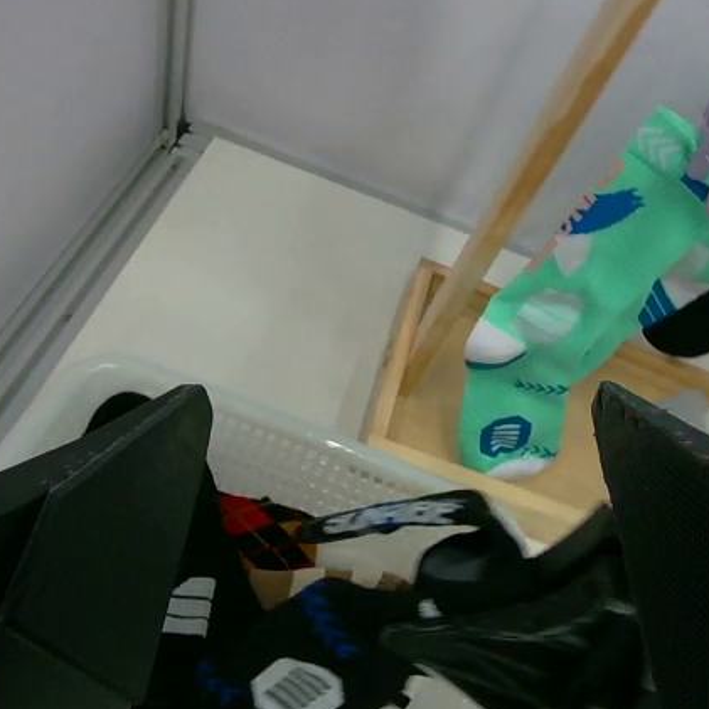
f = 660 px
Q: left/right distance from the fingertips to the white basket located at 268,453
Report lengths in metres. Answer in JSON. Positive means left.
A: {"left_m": 0.093}
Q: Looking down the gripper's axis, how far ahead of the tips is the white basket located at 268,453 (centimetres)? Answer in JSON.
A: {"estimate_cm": 15.3}
